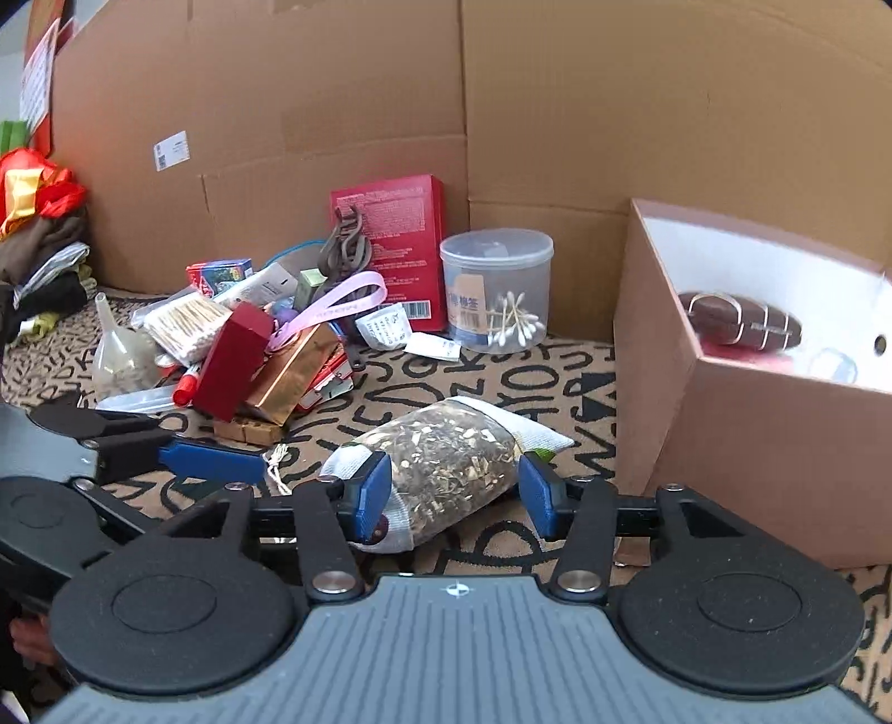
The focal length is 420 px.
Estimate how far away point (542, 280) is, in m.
0.32
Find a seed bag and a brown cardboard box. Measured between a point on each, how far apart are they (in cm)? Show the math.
Seed bag: at (456, 451), depth ≈ 17.7 cm
Brown cardboard box: at (785, 446), depth ≈ 11.1 cm
Offset across the image ≈ 11.6 cm
Depth offset = 17.7 − 11.1 = 6.6 cm
Straight-line distance = √(offset across the image² + depth offset²) = √(11.6² + 6.6²) = 13.3 cm
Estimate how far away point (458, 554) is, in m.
0.18
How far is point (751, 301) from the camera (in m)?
0.26
